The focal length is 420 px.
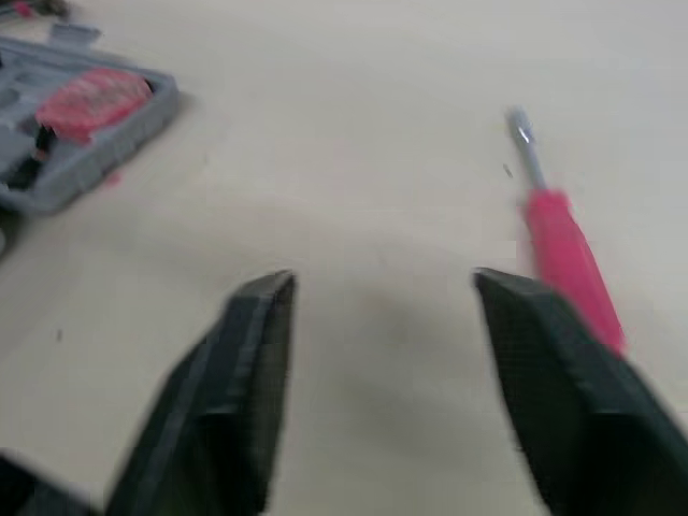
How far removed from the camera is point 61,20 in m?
0.386

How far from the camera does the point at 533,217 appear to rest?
8.07 inches

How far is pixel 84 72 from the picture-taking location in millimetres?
293

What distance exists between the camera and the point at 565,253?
17.8 centimetres

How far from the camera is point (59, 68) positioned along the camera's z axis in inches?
11.75

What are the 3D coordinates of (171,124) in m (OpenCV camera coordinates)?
(-0.113, -0.088, 0.275)

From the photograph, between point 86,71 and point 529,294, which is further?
point 86,71

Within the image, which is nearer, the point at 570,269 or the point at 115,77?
the point at 570,269

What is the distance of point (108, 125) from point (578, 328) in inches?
10.28

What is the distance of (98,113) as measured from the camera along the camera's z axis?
0.796 feet

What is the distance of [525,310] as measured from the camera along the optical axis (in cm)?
7.3

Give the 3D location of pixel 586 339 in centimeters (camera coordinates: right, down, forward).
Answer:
(3.8, 1.2, 6.5)

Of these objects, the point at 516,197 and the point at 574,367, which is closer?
the point at 574,367

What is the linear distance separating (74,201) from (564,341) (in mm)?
247

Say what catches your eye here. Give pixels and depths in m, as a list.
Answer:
- pink screwdriver [564, 253]: 0.178 m

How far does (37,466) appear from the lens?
140mm

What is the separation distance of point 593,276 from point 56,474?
0.205 m
